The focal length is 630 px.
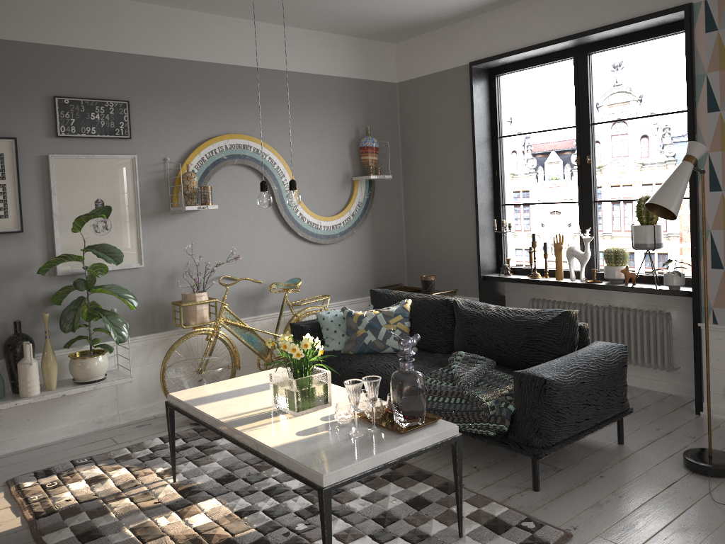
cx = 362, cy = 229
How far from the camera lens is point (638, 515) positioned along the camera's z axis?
2.84 meters

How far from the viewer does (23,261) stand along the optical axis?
13.3 ft

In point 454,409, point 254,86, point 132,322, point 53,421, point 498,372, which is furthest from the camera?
point 254,86

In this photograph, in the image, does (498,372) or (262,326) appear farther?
(262,326)

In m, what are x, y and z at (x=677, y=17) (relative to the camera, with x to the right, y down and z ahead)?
(2.06, -1.39, 4.11)

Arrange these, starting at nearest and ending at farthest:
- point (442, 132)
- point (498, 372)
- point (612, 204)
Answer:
point (498, 372)
point (442, 132)
point (612, 204)

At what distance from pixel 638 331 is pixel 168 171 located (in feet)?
11.9

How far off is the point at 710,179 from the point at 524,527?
249 cm

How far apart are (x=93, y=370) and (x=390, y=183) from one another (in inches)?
124

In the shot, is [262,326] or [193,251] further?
[262,326]

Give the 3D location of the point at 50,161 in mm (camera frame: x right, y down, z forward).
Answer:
(-2054, -443, 4125)

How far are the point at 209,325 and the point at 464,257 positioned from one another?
7.44 ft

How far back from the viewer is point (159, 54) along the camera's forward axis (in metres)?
4.62

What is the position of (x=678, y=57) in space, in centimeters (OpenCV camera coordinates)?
(1708, -926, 3385)

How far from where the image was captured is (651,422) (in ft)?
13.0

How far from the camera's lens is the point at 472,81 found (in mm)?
5322

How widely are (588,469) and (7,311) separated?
3608mm

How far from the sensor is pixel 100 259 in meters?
4.33

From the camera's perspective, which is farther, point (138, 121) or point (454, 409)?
point (138, 121)

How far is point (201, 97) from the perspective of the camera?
4.82 meters

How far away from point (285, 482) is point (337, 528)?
588mm

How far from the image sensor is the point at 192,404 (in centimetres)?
313

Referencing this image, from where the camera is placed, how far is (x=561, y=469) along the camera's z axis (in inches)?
132
